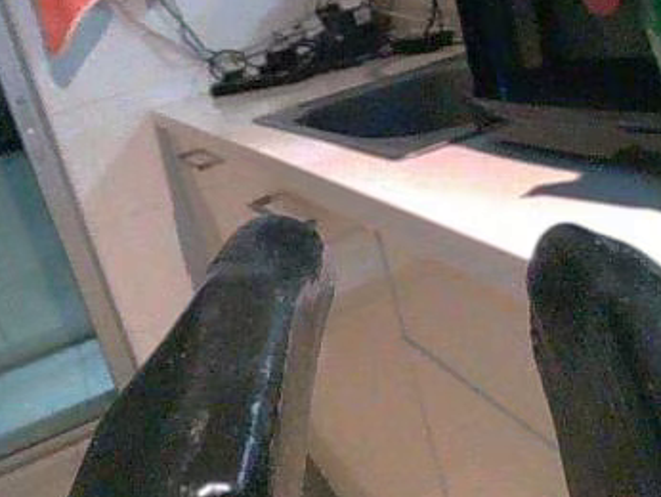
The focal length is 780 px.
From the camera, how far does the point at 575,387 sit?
0.09 m

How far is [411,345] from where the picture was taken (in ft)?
2.35

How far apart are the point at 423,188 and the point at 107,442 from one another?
0.58m

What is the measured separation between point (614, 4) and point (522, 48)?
4.68 inches

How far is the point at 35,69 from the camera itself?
1344 mm

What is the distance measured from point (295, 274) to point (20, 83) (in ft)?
4.66

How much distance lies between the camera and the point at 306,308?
8.2cm

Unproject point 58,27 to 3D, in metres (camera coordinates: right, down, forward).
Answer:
(-0.454, -0.369, 1.279)

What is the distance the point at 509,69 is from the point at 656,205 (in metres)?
0.25

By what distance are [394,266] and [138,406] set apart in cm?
61.2

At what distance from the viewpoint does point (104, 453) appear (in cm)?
6.5

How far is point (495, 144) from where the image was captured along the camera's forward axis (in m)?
0.70

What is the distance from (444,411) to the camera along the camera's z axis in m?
0.71

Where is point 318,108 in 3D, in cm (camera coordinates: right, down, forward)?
(-1.7, -19.1, 104.0)

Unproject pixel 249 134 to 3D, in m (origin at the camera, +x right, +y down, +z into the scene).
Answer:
(-0.104, -0.147, 0.992)

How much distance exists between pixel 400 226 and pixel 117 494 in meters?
0.57

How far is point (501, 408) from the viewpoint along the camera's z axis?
1.905 ft

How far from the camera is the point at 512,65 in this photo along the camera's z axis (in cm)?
66.2
